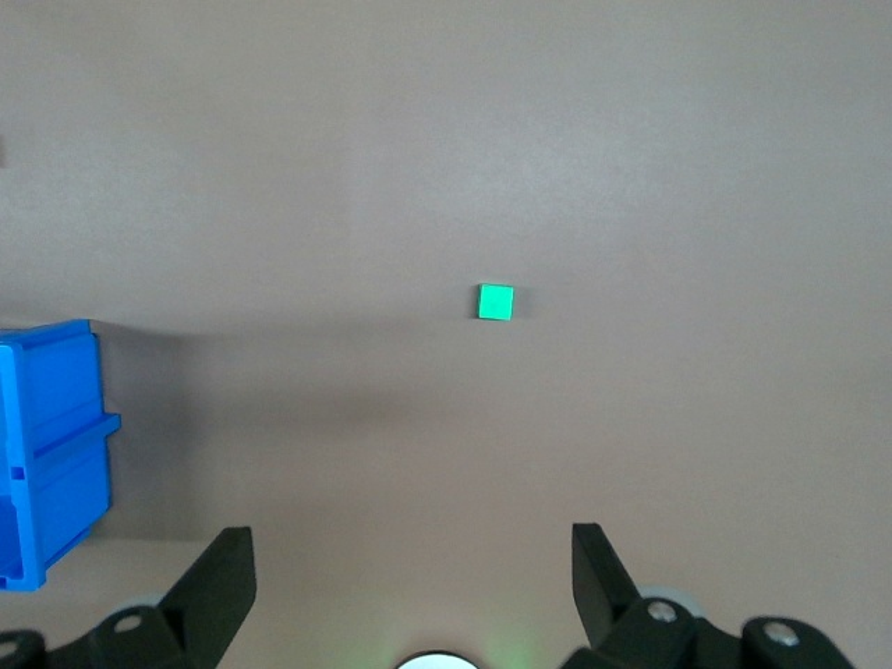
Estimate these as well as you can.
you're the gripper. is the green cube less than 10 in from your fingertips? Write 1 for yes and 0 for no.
0
